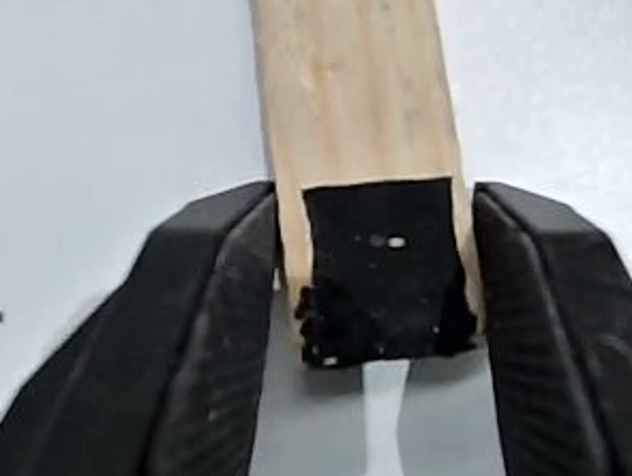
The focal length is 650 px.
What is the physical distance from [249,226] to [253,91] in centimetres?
4.0

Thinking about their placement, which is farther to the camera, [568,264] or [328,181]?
[328,181]

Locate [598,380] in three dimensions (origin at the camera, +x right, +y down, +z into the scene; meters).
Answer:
(0.026, 0.013, 0.058)

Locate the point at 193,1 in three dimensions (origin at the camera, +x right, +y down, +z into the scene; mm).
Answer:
(-22, -43, 117)

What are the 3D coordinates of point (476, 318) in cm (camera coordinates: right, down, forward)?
(2.3, 1.1, 9.1)

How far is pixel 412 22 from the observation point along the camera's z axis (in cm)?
9.8

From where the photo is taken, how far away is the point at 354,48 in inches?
3.88

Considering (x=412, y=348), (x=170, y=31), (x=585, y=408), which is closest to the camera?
(x=585, y=408)

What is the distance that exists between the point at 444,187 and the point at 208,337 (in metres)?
0.04

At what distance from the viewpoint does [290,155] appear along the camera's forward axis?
0.10 metres

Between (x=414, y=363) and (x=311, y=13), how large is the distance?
0.06 m

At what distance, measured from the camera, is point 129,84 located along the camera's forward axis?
0.12m

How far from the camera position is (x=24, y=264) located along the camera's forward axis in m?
0.11

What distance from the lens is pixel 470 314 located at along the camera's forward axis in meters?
0.09

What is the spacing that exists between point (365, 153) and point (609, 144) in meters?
0.04

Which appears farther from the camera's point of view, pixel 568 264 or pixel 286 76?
pixel 286 76

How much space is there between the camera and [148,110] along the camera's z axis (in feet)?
0.38

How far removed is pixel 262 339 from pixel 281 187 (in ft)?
0.08

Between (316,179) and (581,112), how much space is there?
5.0 cm

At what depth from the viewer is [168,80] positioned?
0.12 m

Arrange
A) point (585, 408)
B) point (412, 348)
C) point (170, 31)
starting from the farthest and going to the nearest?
point (170, 31), point (412, 348), point (585, 408)

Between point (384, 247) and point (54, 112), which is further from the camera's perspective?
point (54, 112)

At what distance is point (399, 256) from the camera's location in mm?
93
